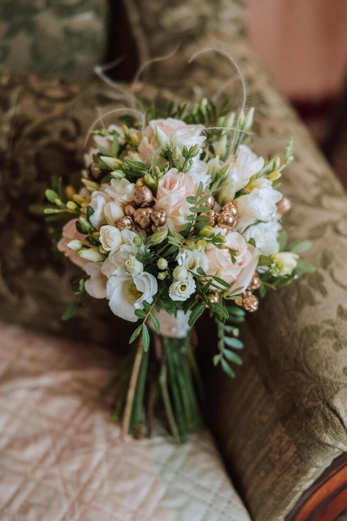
[INFO] depth to the white freesia flower @ (240,173): 54.4 centimetres
[INFO] viewer distance to the white ribbon wrap: 62.2 centimetres
[INFO] spatial distance pixel (257,319) to the white ribbon wrap @ (172,323): 9.5 centimetres
[INFO] direct distance the green stem @ (167,403)–the cream rose bud @ (226,263): 24.5 centimetres
[INFO] camera-to-cream rose bud @ (226,263) distance: 52.9 centimetres
